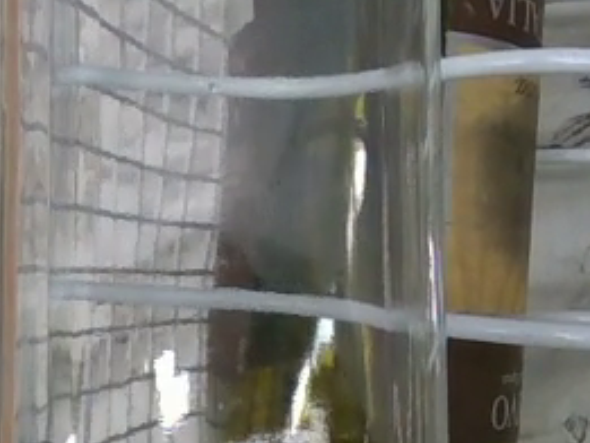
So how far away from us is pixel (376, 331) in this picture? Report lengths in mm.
142 mm
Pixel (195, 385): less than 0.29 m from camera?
Yes
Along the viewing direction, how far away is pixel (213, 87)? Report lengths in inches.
6 in
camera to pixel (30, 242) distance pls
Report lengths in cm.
14 cm
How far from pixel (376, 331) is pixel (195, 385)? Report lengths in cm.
3 cm
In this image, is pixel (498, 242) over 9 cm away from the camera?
Yes
